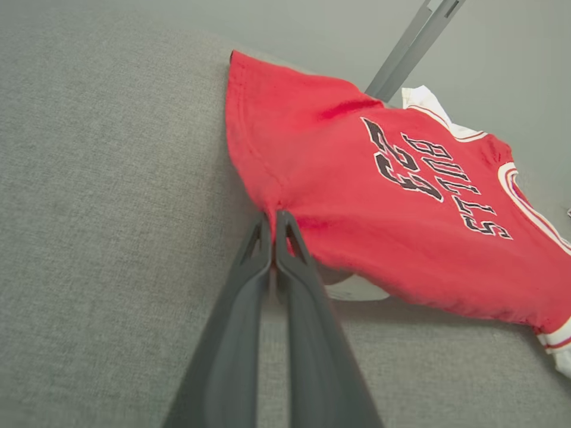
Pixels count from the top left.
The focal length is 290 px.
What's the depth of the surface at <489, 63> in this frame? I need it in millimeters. 693 mm or so.
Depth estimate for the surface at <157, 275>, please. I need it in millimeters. The depth is 163 mm.
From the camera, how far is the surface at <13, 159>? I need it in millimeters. Its depth is about 163 mm.
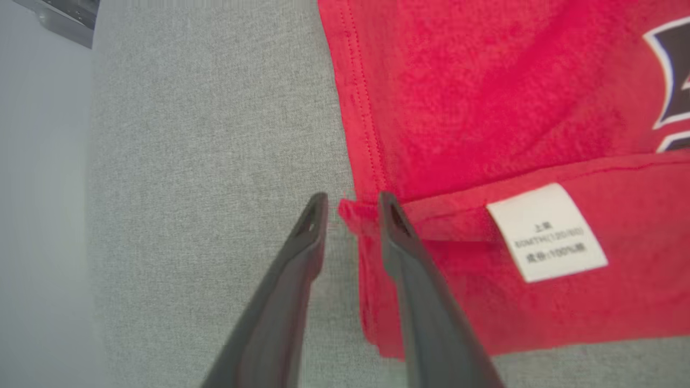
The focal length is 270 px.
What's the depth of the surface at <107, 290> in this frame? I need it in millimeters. 206 mm or so.
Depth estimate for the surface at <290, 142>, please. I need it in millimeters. The depth is 157 mm.
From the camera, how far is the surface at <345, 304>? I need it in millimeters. Its depth is about 145 mm.
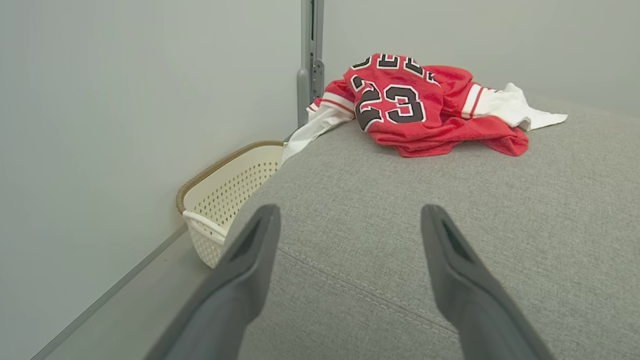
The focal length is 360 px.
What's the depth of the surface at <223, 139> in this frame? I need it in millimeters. 731 mm or so.
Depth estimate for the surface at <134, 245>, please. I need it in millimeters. The depth is 585 mm.
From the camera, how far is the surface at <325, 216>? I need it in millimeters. Its depth is about 308 mm.
